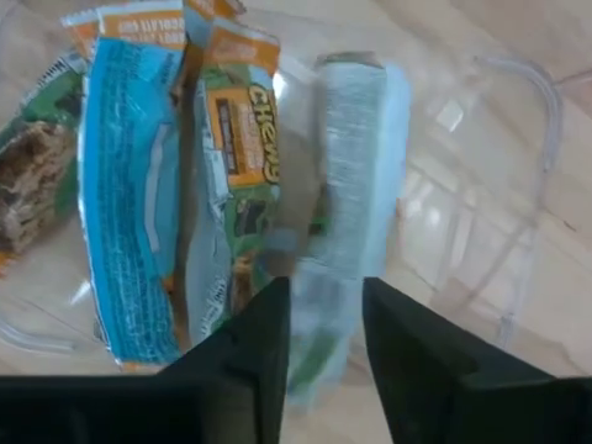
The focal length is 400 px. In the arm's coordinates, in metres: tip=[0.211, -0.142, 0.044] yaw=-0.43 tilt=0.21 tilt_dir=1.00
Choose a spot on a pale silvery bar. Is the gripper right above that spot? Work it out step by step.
Pale silvery bar: at (352, 222)
Spot straight below the gripper: (314, 259)
Offset right in the image ~ 0.013 m
Offset up in the image ~ 0.013 m
Image right, in the arm's axes = (cos(yaw), sin(yaw)) = (cos(-0.43), sin(-0.43)) = (0.909, -0.417)
Image up, in the arm's axes = (-sin(yaw), cos(yaw)) = (0.417, 0.909)
Move = offset right * image right + offset up * image up = 0.013 * (0.909, -0.417) + 0.013 * (0.417, 0.909) = (0.017, 0.006) m
Goal = tip + move = (0.211, -0.142) + (0.017, 0.006) = (0.228, -0.136) m
Length of the move = sqrt(0.017**2 + 0.006**2) = 0.018 m
Lined up (within 0.02 m)? 0.018 < 0.02, so yes
